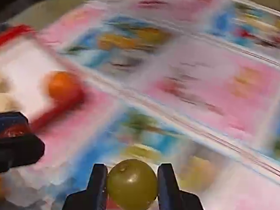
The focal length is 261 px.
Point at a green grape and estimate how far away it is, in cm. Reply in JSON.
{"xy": [132, 186], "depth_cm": 10.5}
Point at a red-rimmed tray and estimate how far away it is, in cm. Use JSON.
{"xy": [15, 65], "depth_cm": 35.9}
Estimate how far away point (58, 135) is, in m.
0.271
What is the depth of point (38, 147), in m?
0.138
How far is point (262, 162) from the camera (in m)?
0.216
